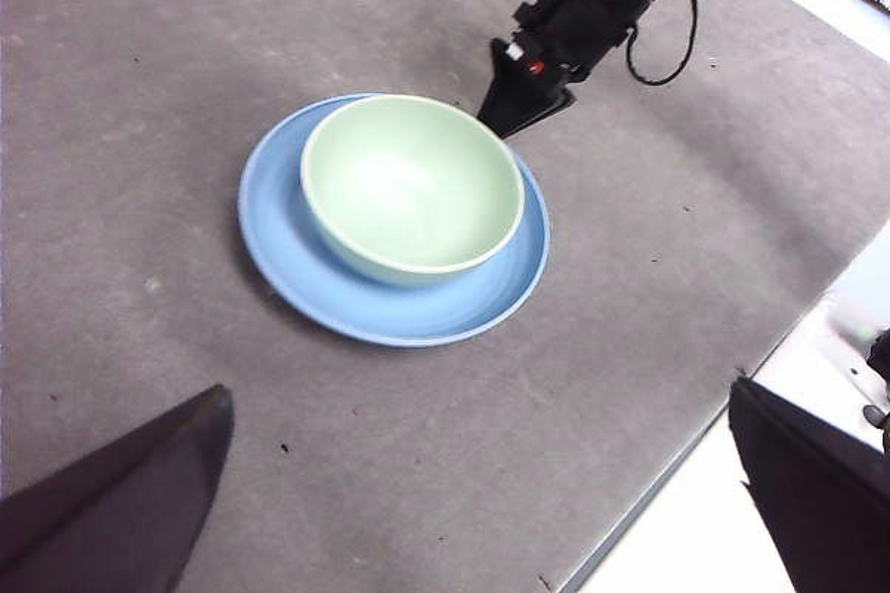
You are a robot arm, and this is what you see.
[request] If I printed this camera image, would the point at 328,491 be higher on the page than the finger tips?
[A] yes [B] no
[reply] [B]
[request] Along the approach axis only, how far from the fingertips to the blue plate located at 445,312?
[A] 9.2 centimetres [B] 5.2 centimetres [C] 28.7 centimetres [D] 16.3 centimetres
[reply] [C]
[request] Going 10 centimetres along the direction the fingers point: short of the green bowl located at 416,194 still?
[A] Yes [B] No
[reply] [A]
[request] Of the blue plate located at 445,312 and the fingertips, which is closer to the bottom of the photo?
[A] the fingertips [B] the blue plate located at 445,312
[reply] [A]
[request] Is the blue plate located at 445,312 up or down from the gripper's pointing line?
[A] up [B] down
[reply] [B]
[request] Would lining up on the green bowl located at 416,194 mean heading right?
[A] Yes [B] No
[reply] [B]
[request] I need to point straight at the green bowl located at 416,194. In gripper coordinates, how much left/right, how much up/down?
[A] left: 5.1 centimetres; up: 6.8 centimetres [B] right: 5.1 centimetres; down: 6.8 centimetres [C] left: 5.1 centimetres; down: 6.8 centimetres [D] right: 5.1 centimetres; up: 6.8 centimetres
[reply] [C]
